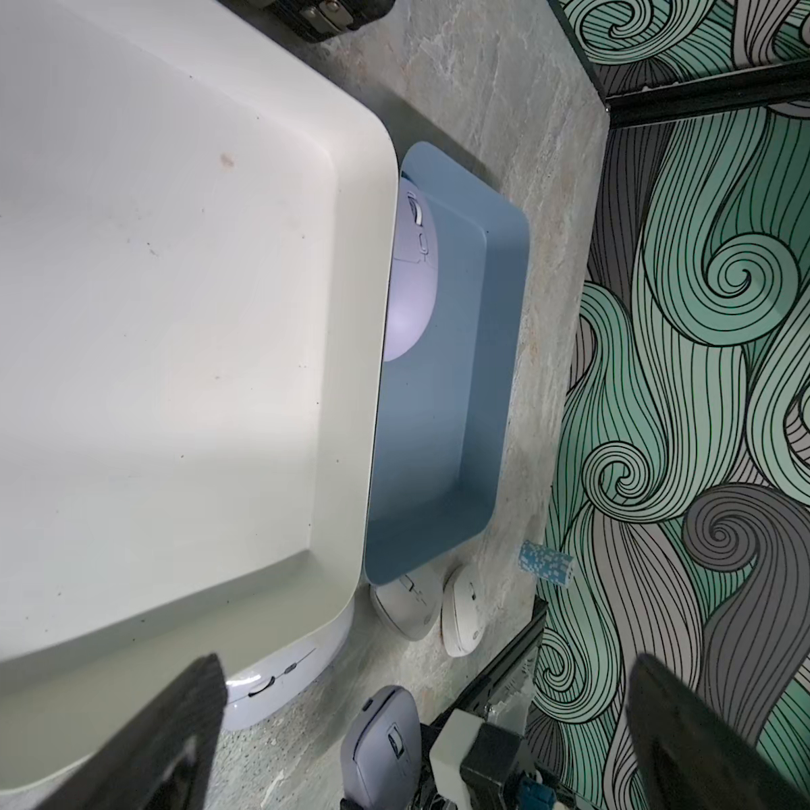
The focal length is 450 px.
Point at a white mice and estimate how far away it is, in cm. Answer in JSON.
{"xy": [462, 600], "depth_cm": 46.6}
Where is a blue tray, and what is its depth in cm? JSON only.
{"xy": [443, 386], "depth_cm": 40.5}
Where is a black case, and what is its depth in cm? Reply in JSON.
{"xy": [322, 26], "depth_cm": 21.5}
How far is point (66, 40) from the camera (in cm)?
16.3
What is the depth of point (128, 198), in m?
0.19
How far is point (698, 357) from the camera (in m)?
0.64
